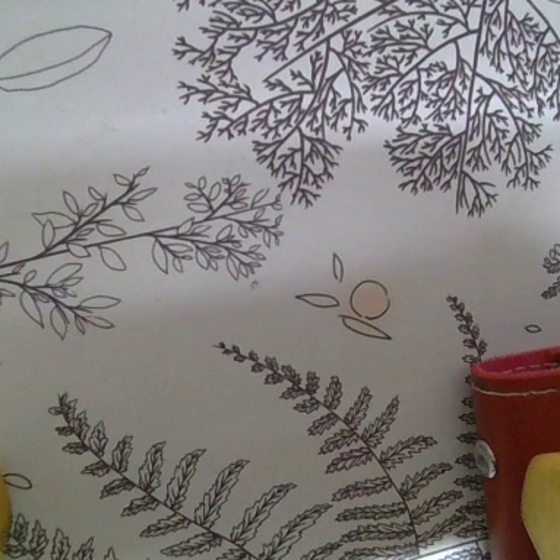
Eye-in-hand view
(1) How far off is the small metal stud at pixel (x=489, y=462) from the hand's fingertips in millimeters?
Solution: 36 mm.
